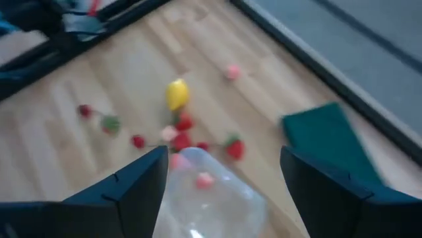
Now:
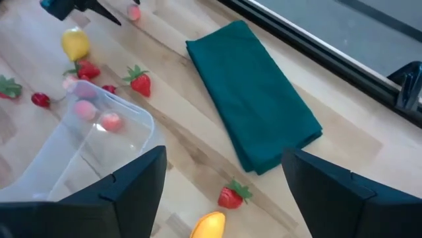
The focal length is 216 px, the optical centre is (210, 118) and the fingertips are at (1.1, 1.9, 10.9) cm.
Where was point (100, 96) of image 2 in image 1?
[202, 160]
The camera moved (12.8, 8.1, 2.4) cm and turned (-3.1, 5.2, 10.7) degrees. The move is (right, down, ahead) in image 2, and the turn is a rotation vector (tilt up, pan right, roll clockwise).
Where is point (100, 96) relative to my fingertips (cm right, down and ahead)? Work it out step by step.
Same point in image 1: (202, 160)
Lens distortion: small
Corrected for the turn = (202, 160) rotated by (3.1, -5.2, -10.7) degrees = (189, 151)
Parallax in x = 189 − 100 = 89 px
Pixels from centre = 189 − 210 = -21 px
Depth = (focal length × move right − pixels from centre × move ahead) / parallax = (216 × 12.8 − (-21) × 2.4) / 89 = (2764.8 − (-50.4)) / 89 = 2815.2 / 89 = 31.6 cm
Right of the camera = (x − centre x) × depth / focal length = (100 − 210) × 31.6 / 216 = -16.1 cm
Down from the camera = (y − centre y) × depth / focal length = (96 − 118) × 31.6 / 216 = -3.2 cm
Offset = (right, down, depth) − fingertips = (-16.1, -3.2, 31.6) − (1.1, 1.9, 10.9) = (-17.2, -5.1, 20.7) cm
Between the fingers? no
